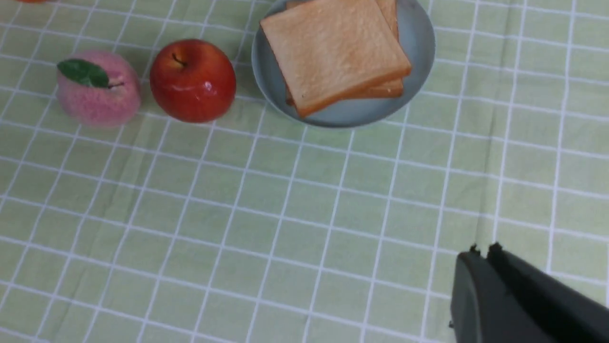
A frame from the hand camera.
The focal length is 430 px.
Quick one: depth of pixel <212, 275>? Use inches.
Its depth is about 15.8 in.

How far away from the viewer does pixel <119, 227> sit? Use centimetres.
It's about 42.6 cm away.

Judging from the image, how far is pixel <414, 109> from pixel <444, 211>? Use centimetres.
Approximately 10.7 cm.

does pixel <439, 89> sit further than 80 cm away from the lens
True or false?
False

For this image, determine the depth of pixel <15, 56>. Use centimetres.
50.9 cm, roughly.

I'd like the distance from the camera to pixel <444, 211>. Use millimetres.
Pixel <444, 211> sits about 395 mm away.

